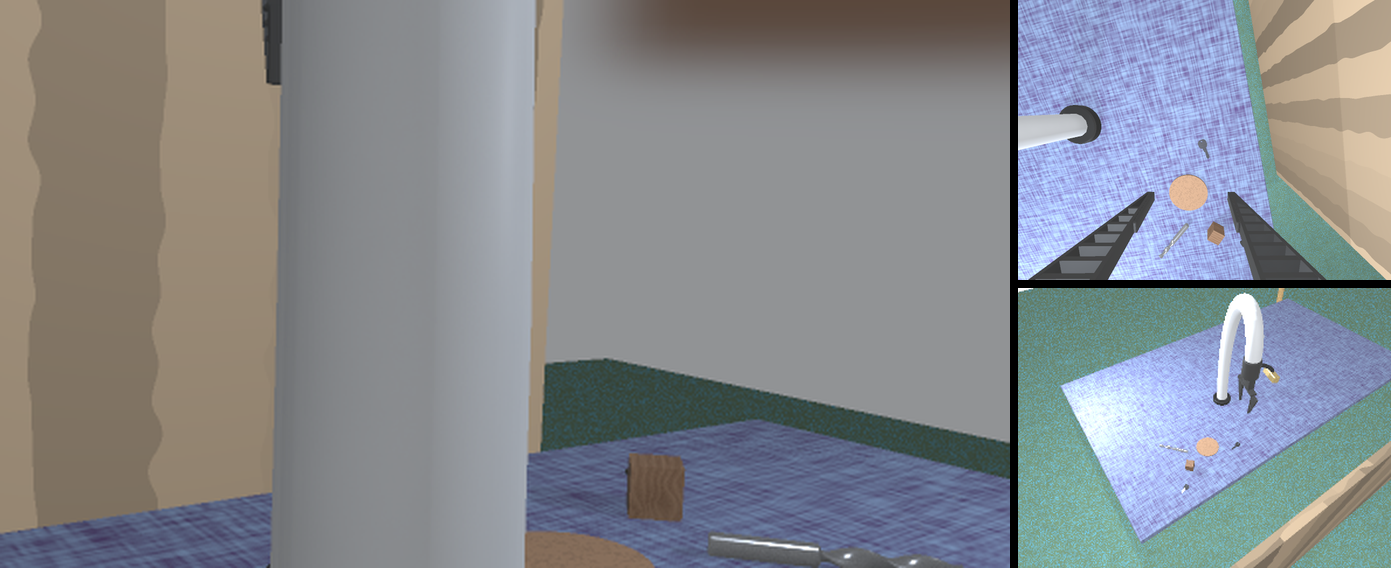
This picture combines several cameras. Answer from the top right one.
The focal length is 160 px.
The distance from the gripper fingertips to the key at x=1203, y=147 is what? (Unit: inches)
9.4
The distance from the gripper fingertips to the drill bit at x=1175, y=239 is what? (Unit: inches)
14.1
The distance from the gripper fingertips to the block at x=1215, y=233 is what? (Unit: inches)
12.2
